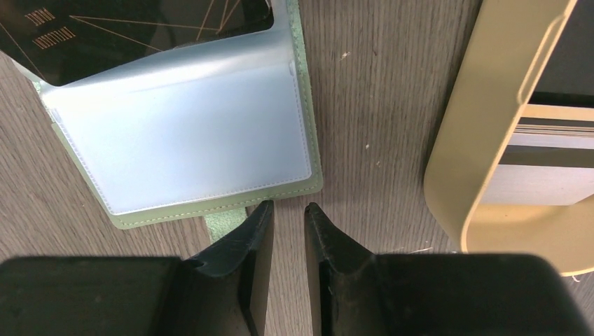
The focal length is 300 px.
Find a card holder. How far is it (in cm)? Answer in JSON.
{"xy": [184, 127], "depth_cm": 12.3}
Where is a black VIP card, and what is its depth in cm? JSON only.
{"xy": [68, 38], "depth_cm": 9.5}
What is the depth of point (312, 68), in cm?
12.5
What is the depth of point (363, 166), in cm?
15.2
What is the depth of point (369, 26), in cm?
11.9
